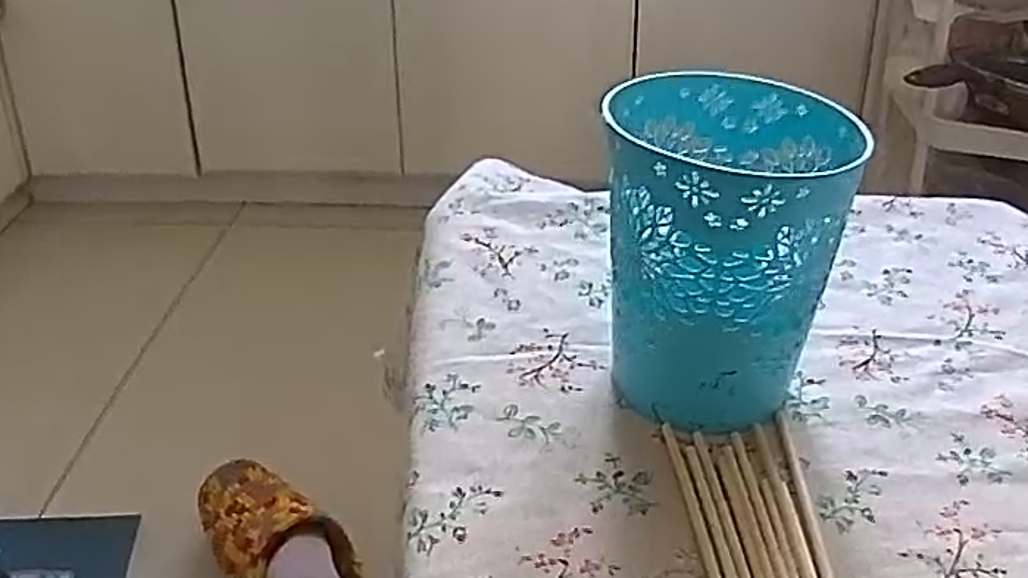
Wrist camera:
Edge to edge, how wide is the teal basket? Answer in a sentence. Answer: The width across the teal basket works out to 10.9 cm.
Depth of the floral cloth at column 1011, row 477 from the viewer? Answer in a sentence. Answer: The depth at the floral cloth at column 1011, row 477 is 42.2 cm.
depth of the teal basket
Answer in a sentence. Answer: The teal basket appears at a camera distance of 36.4 cm.
